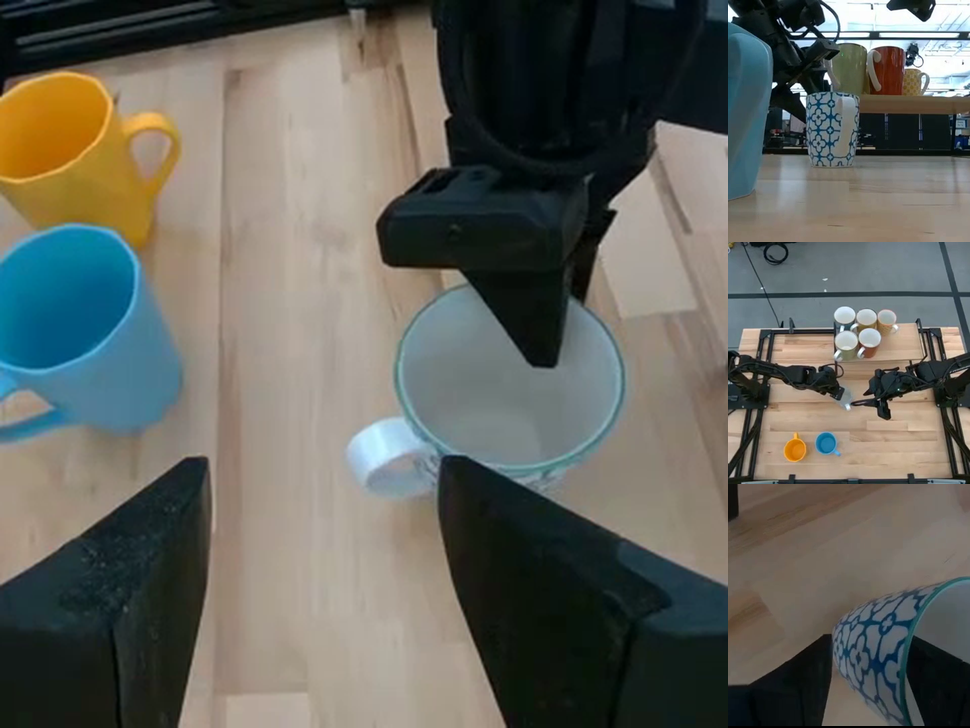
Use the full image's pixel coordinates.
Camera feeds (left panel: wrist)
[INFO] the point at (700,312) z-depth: 391 mm
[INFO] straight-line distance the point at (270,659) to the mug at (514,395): 172 mm
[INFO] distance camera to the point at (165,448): 368 mm
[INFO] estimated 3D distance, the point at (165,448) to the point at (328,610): 130 mm
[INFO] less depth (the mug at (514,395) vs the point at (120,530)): The point at (120,530)
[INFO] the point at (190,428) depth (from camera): 374 mm
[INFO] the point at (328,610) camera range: 325 mm
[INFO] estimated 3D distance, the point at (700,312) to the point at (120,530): 385 mm
